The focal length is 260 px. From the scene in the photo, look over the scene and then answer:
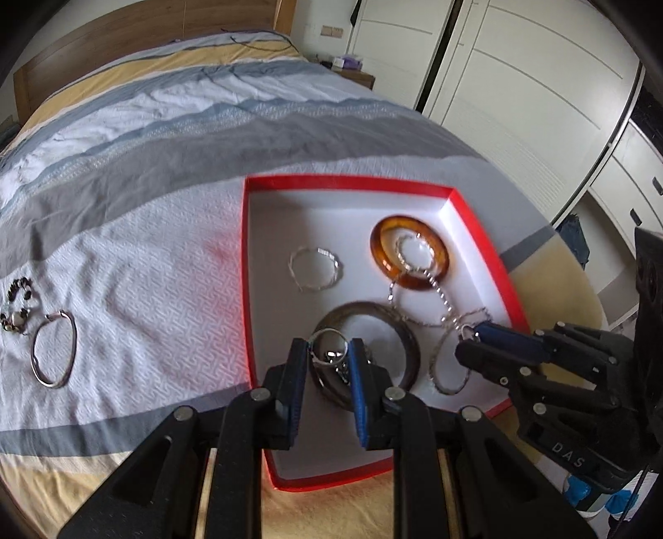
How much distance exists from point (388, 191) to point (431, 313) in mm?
115

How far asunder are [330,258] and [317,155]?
144 millimetres

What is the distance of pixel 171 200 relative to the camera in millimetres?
198

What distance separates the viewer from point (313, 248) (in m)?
0.198

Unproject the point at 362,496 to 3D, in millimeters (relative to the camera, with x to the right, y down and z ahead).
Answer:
(19, 124, 105)

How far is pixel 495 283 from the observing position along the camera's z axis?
0.624ft

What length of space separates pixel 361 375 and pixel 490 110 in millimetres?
1261

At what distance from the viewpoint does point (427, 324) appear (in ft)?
0.596

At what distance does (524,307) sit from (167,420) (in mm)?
292

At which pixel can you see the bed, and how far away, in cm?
(165, 270), 16.2 cm

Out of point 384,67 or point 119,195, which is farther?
point 384,67

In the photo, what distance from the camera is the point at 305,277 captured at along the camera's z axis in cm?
18.3

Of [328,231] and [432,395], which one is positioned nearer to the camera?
[432,395]

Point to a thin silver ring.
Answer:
(329, 346)

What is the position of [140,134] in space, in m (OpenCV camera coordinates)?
(-0.297, -0.228, 0.272)

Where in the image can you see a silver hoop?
[54, 353]

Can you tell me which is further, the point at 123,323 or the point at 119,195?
the point at 119,195

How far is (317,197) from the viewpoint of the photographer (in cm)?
20.8

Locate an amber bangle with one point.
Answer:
[380,250]

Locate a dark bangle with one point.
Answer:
(408,344)

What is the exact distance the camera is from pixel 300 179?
190 mm

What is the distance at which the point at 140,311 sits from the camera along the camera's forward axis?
0.143 metres

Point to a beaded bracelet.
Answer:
(16,305)
